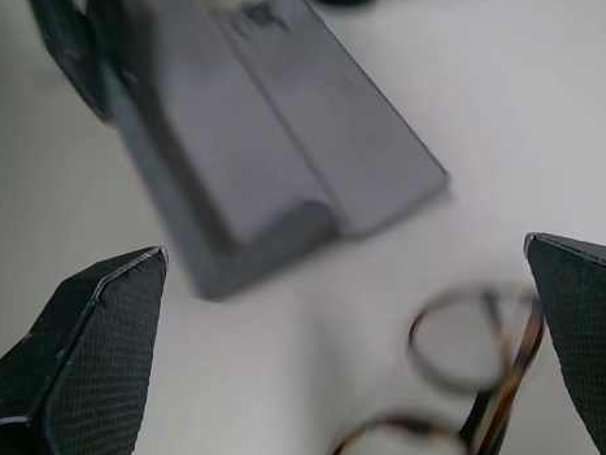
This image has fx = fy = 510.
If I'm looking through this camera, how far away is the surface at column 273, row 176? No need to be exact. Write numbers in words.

two hundred four millimetres

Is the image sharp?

No, it's mostly blurry.

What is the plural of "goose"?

Geese.

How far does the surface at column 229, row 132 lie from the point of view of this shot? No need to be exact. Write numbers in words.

two hundred fifteen millimetres

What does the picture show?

A blurry view of an open grey case and a pair of glasses on a pale surface, with dark gripper fingers at the left and right edges.

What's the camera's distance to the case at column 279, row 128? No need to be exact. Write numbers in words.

two hundred sixteen millimetres

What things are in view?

A grey open case, a pair of glasses, some dark items at the top, and two dark gripper fingers.

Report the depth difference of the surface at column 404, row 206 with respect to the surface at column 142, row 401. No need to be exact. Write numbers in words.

one hundred fifty millimetres

